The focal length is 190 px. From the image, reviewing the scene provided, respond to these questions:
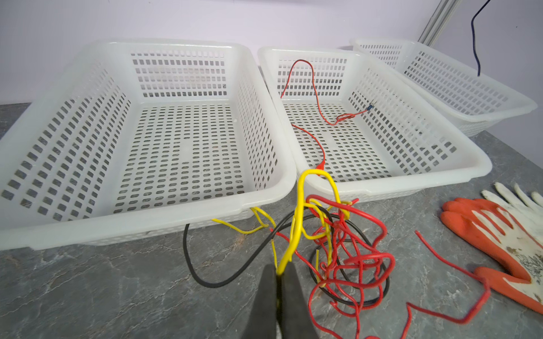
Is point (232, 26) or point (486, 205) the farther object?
point (232, 26)

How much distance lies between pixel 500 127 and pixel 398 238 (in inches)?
21.78

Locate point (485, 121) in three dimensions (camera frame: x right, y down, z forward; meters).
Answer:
(0.365, -0.074, 0.331)

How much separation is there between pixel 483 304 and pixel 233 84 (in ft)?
1.665

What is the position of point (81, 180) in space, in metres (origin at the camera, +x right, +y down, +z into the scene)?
(-0.231, 0.015, 0.227)

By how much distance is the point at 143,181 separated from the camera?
0.278 meters

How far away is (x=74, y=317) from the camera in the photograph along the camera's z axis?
185mm

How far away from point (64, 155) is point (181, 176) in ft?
0.411

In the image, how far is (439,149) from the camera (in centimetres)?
29.4

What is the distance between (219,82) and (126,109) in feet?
0.585

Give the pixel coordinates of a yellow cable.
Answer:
(299,207)

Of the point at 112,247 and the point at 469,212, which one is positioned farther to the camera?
the point at 469,212

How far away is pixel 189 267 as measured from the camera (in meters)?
0.222

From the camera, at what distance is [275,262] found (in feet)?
0.768

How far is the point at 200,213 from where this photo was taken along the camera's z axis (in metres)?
0.154

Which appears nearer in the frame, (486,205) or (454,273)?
(454,273)

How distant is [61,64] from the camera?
36.4cm

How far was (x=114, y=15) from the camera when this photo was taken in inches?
13.73
